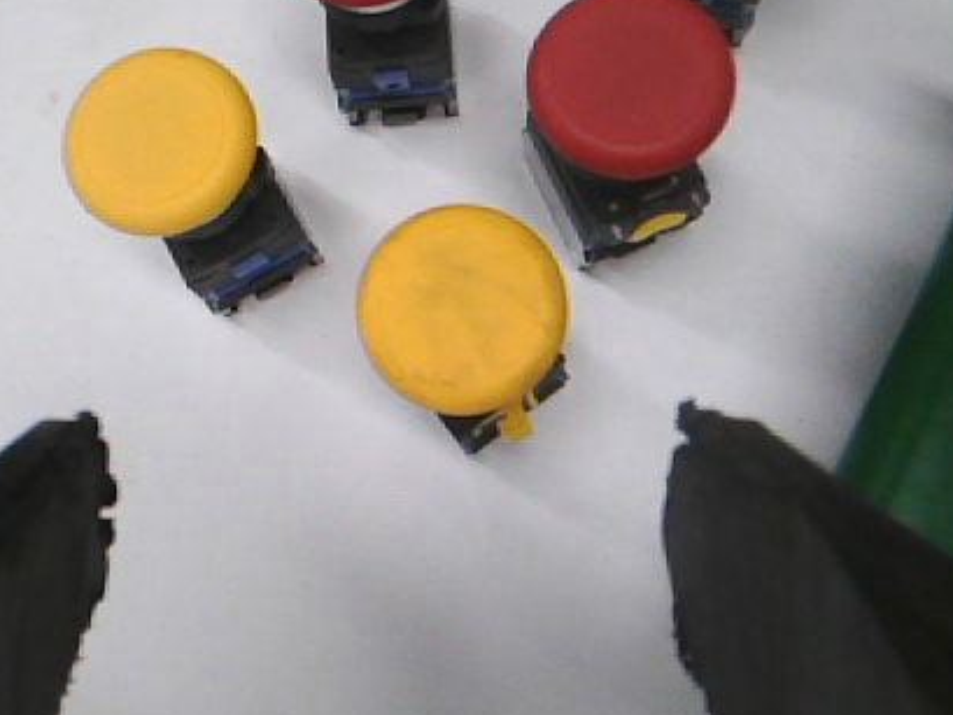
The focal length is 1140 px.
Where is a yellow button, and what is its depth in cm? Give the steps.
Pixel: (159, 147)
Edges: (66, 142), (255, 142)
Apparent span = 255 − 66 = 189 px
Actual span ≈ 3.7 cm
Distance from the camera = focal length × actual span / apparent span = 1140 × 3.7 / 189 = 22.3 cm
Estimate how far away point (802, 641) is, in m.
0.090
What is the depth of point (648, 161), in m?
0.210
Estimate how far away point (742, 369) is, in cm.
26.9
